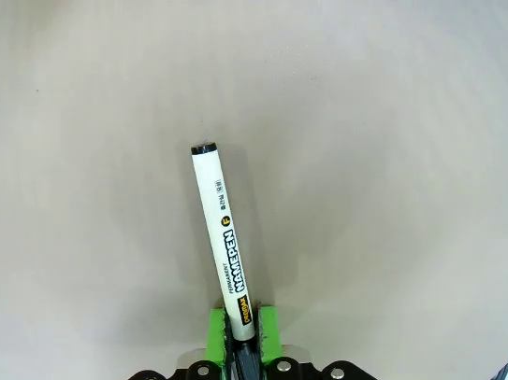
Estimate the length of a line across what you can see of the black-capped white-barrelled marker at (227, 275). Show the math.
Actual size ~ 1.0 cm
Opposite edges: (219, 277), (243, 272)
Apparent size = sqrt((243 - 219)**2 + (277 - 272)**2) = 25 px
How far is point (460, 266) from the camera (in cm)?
14.3
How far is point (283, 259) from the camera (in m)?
0.146
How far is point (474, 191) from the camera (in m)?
0.130
